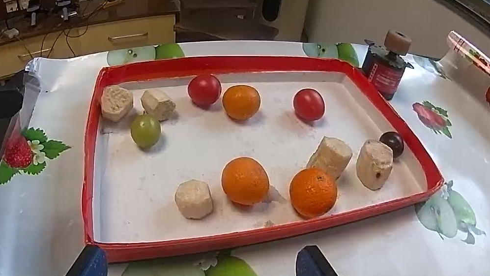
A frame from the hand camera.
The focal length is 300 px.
Prompt: Planning a pinch grasp: is the rounder beige chunk at x=193, y=195 narrower than the 1 cm finger gap?
A: No
B: Yes
Response: A

Prompt: distance from camera to the red-rimmed white tray?
A: 21.0 cm
B: 133.2 cm
C: 38.8 cm
D: 71.9 cm
Response: A

Prompt: Camera-to-rounder beige chunk at x=193, y=195 range?
A: 54.6 cm
B: 20.3 cm
C: 33.3 cm
Response: B

